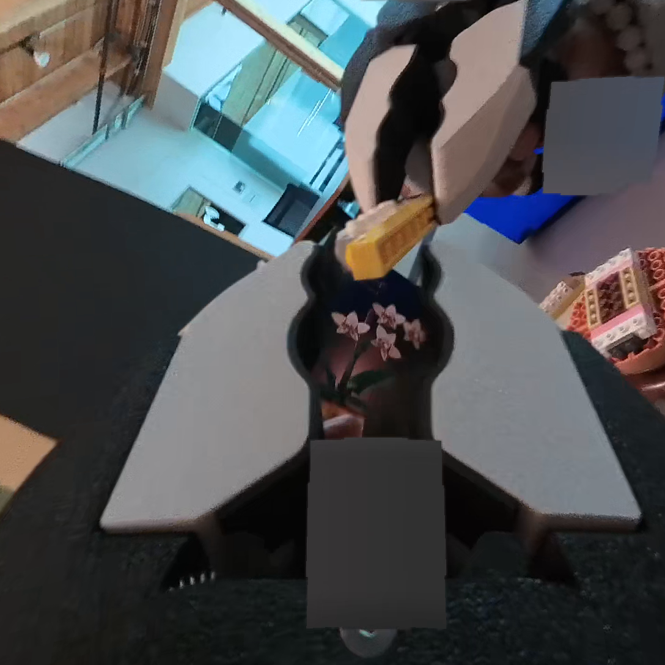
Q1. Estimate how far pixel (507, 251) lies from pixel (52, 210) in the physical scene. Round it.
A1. about 54 centimeters

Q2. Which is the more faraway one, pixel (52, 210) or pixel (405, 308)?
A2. pixel (52, 210)

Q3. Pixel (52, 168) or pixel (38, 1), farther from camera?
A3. pixel (38, 1)

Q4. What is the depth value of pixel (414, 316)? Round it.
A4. about 51 centimeters

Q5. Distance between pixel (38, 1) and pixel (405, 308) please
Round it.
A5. about 440 centimeters

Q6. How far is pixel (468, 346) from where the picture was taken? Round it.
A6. about 9 centimeters

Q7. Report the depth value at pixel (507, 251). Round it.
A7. about 56 centimeters

